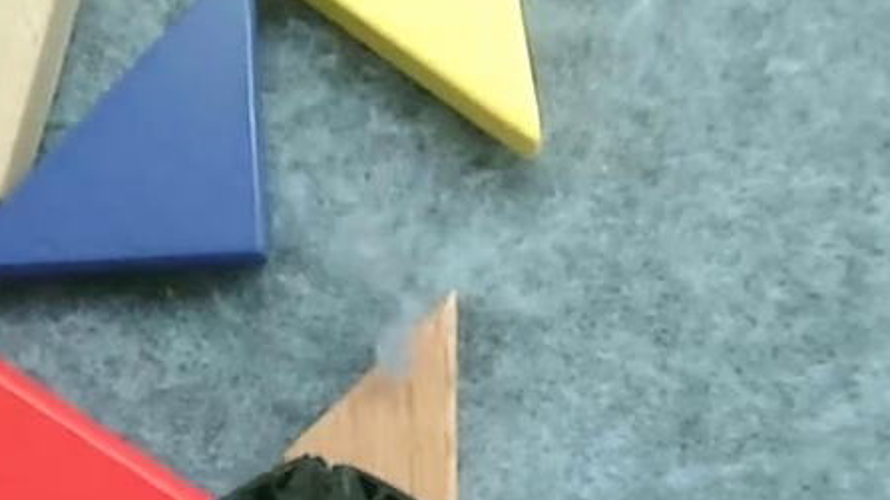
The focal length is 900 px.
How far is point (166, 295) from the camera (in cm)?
13.7
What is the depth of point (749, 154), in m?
0.14
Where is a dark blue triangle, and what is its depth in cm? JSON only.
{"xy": [154, 182], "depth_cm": 13.2}
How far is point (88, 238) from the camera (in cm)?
13.0
